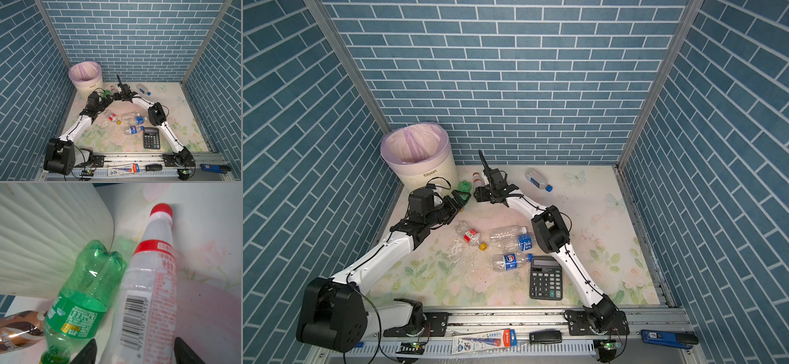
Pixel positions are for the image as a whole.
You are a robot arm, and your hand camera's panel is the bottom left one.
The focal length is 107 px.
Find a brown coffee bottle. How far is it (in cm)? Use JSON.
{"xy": [11, 331], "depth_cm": 15.9}
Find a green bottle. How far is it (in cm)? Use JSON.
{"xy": [86, 298], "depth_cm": 11.3}
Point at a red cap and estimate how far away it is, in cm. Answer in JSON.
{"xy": [161, 209], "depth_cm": 12.7}
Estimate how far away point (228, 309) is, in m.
0.099
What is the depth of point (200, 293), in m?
0.112
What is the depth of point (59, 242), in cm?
12.1
